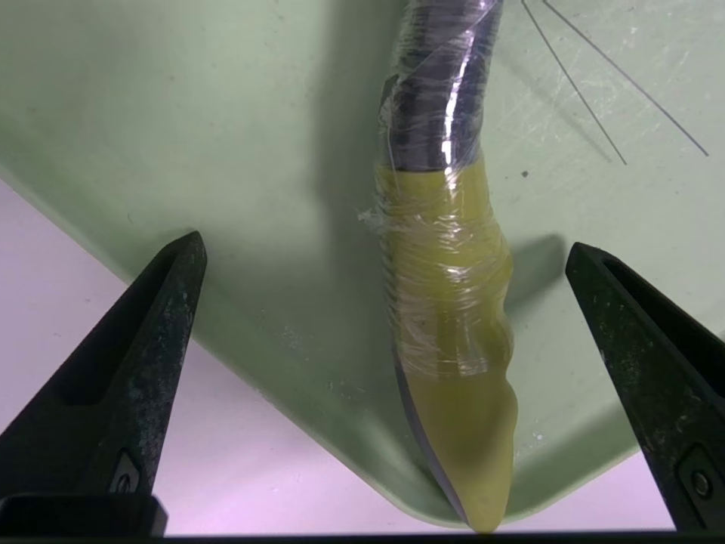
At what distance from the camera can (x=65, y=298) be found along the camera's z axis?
125 millimetres

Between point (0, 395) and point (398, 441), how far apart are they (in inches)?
4.59

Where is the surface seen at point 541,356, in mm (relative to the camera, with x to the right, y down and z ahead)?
(50, 24, 137)

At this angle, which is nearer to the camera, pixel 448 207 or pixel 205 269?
pixel 448 207

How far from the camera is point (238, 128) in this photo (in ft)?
0.357

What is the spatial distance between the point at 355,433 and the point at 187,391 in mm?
50

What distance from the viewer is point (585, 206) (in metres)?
0.121

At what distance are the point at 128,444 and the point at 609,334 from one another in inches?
3.74

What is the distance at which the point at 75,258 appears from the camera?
0.121 meters

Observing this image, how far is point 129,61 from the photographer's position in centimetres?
10.2

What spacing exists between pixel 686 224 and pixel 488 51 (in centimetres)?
7.3

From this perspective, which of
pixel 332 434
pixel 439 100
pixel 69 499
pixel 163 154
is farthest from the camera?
pixel 332 434

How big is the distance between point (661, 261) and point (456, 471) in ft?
0.248

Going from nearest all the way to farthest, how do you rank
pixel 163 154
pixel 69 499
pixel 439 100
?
1. pixel 69 499
2. pixel 439 100
3. pixel 163 154

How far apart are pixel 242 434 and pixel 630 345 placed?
10.7 cm

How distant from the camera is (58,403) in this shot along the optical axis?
0.071 m

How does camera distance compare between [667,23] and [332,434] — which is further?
[332,434]

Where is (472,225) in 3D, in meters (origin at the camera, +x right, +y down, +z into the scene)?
(0.022, -0.009, 0.098)

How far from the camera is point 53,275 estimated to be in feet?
0.402

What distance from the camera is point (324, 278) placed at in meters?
0.124

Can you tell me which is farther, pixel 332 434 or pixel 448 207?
pixel 332 434

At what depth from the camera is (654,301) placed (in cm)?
9.7

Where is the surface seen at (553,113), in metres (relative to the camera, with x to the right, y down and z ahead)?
(0.043, -0.036, 0.111)
